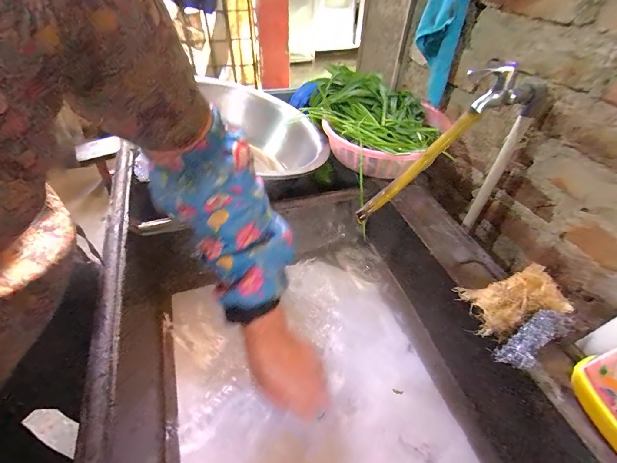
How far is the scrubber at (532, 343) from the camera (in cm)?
36.7
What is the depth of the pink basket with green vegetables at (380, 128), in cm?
65.5
